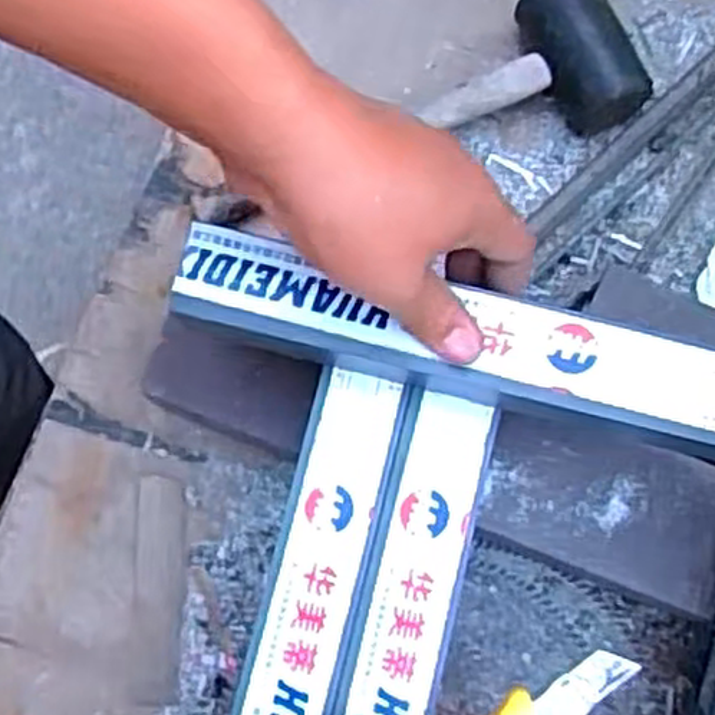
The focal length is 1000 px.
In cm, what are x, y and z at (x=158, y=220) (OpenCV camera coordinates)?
(-13.0, -9.0, 65.5)

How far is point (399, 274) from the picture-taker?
0.389 meters

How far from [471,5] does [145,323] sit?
31.8 centimetres

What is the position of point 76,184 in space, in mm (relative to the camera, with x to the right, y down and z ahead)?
(-397, -245, 1416)

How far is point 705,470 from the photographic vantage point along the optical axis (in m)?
0.550

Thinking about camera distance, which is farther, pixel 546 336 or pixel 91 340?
pixel 91 340

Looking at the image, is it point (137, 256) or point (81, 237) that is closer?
point (137, 256)

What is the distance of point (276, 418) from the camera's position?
55.6 centimetres

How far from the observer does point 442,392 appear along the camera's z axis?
1.578 ft

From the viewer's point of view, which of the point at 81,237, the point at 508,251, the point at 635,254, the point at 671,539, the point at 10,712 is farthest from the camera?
the point at 81,237

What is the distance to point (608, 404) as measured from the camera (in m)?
0.438

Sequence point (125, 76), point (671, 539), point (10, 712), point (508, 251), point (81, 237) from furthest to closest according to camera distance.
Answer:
1. point (81, 237)
2. point (10, 712)
3. point (671, 539)
4. point (508, 251)
5. point (125, 76)

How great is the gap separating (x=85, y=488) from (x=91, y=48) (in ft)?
1.176

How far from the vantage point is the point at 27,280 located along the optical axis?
4.551 ft

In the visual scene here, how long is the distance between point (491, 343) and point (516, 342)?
1.1 centimetres

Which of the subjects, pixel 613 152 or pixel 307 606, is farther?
pixel 613 152

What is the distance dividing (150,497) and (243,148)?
1.078 ft

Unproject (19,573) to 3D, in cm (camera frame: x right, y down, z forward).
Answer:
(-20.6, 13.2, 61.5)

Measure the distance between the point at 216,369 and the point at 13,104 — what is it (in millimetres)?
1039

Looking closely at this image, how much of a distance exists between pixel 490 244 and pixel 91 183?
108.9 cm

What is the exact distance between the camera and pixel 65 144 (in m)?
1.423

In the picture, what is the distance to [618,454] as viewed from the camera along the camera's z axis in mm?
554

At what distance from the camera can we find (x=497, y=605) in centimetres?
61.9
